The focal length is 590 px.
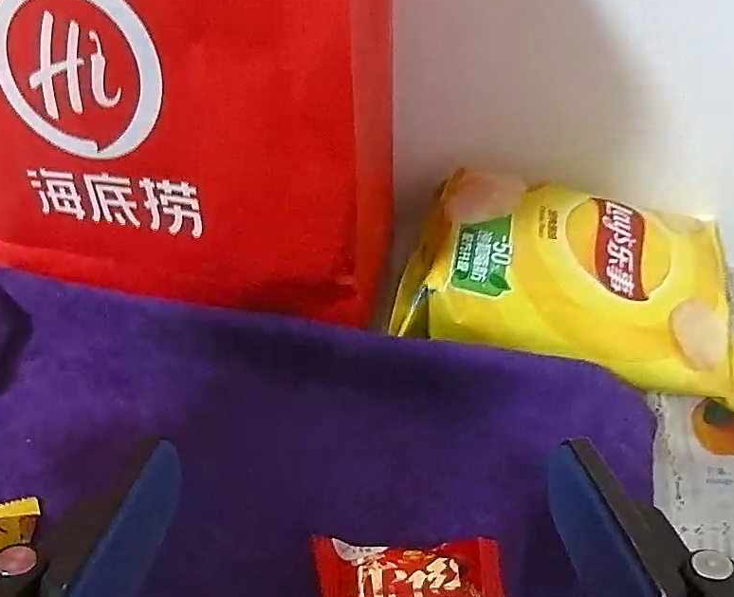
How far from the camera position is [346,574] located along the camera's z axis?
0.643 feet

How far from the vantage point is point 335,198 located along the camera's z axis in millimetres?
209

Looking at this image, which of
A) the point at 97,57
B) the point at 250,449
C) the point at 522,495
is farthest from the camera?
the point at 250,449

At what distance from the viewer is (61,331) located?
284 millimetres

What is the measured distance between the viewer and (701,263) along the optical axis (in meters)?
0.279

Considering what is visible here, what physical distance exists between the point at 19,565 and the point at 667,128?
332 millimetres

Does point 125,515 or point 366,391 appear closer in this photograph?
point 125,515

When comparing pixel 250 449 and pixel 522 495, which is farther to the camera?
pixel 250 449

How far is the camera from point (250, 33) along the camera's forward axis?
16.6cm

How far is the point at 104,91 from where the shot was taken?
19.4 centimetres

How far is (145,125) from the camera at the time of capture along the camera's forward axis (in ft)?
0.665

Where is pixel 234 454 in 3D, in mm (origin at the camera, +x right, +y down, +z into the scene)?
(-58, 68, 247)

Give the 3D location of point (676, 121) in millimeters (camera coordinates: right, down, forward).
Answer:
(170, -96, 278)

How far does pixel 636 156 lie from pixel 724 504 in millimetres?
192

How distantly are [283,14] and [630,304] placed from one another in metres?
0.203

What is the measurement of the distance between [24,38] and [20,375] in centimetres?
17.7

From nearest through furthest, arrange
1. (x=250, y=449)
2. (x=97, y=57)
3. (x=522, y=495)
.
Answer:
(x=97, y=57)
(x=522, y=495)
(x=250, y=449)

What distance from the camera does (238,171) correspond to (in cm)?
20.9

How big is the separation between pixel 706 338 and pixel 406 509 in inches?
6.69

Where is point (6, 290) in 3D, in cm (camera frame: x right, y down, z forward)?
(-19.9, -0.4, 27.9)

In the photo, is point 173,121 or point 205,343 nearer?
point 173,121

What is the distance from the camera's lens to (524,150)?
12.21 inches

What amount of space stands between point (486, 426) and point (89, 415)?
0.188 meters
